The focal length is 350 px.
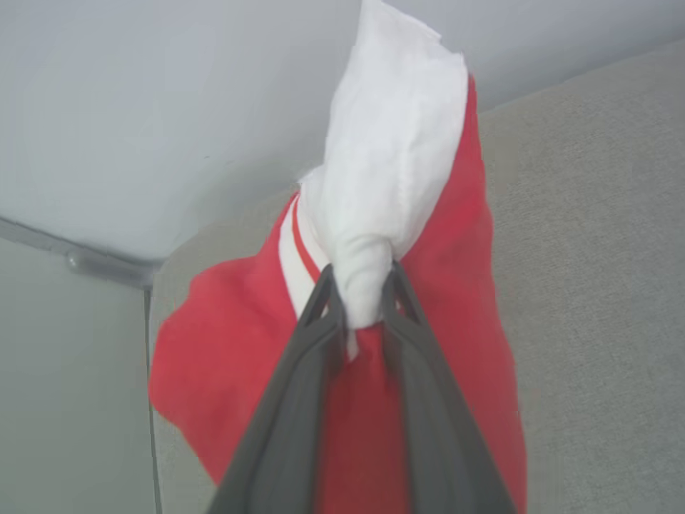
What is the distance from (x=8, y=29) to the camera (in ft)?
1.093

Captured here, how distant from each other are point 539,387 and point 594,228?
0.492 feet

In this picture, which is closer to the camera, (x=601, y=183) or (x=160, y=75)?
(x=601, y=183)

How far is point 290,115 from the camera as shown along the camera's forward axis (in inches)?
19.70

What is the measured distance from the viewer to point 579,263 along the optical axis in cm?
28.4

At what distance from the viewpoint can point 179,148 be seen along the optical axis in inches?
20.26

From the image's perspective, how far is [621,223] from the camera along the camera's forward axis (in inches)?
11.19

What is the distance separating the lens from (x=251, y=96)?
1.512 feet

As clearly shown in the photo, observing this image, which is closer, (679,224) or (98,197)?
(679,224)

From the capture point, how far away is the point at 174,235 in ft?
2.350

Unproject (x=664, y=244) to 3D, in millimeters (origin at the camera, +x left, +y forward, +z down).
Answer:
(-277, 268, -10)

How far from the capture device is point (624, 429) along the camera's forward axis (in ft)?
0.786

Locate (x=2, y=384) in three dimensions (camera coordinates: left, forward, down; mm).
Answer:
(446, 482, 167)

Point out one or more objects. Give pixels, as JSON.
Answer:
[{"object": "garment", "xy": [224, 358]}]

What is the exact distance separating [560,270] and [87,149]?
58.6 cm

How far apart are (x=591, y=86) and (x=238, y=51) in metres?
0.401

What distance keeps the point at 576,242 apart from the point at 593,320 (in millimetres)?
70
